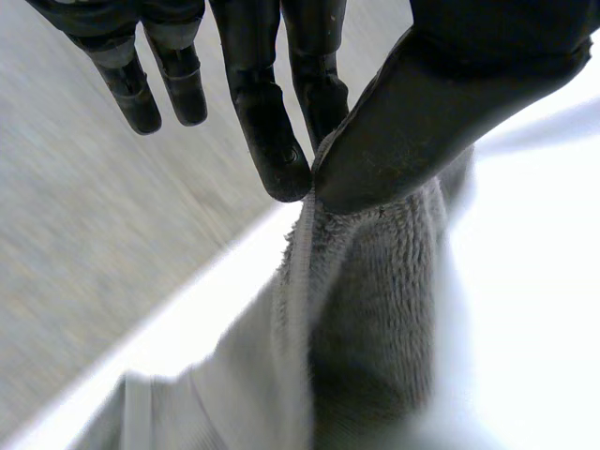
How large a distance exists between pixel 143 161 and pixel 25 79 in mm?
207

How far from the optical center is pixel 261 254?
621 mm

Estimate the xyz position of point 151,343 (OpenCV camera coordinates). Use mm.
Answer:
(-233, 180, 570)

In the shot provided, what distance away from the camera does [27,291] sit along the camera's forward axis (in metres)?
0.568

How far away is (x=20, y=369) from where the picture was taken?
22.12 inches

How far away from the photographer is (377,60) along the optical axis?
0.973 metres

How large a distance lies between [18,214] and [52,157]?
0.103m

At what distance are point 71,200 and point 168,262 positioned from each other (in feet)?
0.618

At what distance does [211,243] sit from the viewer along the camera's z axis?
0.725m

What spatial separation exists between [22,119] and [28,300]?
282mm

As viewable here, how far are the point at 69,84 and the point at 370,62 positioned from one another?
69.6 cm

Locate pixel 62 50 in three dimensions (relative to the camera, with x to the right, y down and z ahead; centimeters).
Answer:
(-39.0, -29.1, 59.6)

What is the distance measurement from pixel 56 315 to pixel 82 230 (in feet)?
0.466

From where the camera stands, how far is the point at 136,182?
0.654 m

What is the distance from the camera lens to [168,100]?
0.679 meters

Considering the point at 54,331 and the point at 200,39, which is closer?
the point at 54,331

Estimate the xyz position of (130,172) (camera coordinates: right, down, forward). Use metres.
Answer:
(-0.301, -0.098, 0.649)

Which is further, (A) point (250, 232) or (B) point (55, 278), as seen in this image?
(A) point (250, 232)

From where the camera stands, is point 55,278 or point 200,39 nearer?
point 55,278

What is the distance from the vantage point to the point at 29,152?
1.877ft

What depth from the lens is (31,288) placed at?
0.571m
